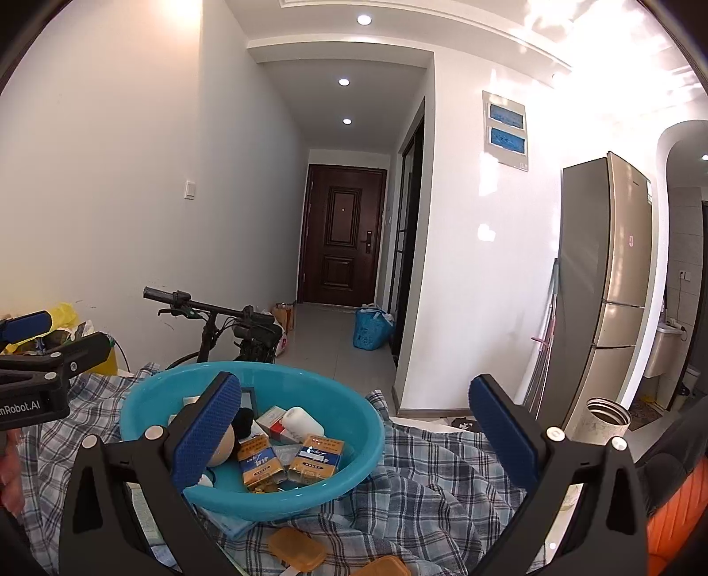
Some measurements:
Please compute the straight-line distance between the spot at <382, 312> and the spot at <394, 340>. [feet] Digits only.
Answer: 1.1
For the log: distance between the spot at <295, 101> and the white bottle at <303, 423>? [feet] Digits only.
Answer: 9.5
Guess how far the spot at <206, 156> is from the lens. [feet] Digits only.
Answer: 4.0
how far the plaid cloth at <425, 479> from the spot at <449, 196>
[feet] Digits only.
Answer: 4.6
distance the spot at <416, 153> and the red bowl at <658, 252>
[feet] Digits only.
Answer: No red bowl visible.
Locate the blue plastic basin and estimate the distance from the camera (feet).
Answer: <354, 417>, 1.2 ft
